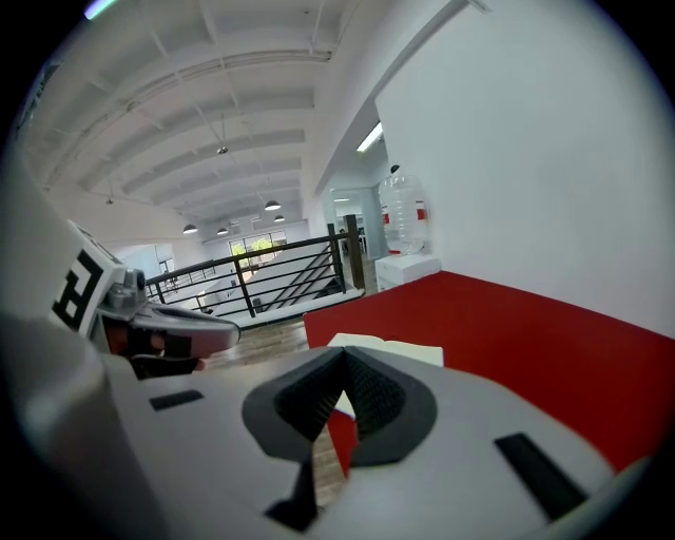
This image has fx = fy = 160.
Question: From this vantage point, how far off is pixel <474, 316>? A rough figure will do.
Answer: 399 mm.

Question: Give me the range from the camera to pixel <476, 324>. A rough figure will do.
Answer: 365 mm.

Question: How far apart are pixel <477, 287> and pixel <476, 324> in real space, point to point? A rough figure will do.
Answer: 283 mm.

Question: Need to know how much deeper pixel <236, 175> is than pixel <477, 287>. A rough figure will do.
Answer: 3734 mm.

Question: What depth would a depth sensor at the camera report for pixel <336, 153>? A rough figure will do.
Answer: 1986 mm.

